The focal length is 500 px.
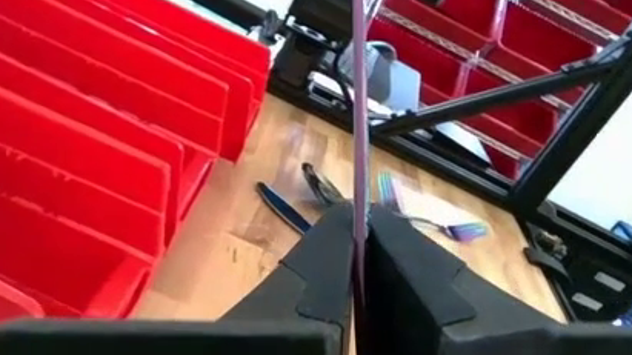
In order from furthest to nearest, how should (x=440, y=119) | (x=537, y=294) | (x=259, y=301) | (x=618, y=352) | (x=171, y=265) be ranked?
(x=440, y=119) → (x=537, y=294) → (x=171, y=265) → (x=259, y=301) → (x=618, y=352)

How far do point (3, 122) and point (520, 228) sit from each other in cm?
64.1

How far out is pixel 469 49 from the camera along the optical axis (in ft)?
8.201

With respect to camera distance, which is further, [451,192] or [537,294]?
[451,192]

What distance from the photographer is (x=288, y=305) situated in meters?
0.065

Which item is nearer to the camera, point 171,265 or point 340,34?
point 171,265

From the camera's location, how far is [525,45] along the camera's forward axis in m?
2.505

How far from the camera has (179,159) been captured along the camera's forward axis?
253 millimetres

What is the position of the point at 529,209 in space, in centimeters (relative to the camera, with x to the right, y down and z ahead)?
(29.4, 4.4, 69.4)

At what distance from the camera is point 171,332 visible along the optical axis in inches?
1.40

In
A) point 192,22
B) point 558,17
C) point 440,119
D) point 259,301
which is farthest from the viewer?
point 558,17

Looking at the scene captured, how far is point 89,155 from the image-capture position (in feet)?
0.752

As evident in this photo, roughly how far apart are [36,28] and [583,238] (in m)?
0.705

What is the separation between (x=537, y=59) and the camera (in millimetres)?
2515

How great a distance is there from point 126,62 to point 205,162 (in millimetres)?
87

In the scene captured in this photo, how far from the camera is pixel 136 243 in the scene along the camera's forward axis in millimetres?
251

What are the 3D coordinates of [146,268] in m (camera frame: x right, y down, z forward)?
(-0.085, 0.045, 0.250)

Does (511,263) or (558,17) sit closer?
(511,263)

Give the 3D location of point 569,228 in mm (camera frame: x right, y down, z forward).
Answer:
(355, 70, 708)

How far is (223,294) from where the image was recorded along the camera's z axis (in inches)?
13.09

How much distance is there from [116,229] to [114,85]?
13.8 centimetres

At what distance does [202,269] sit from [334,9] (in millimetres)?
364

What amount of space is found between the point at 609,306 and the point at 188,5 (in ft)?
3.206
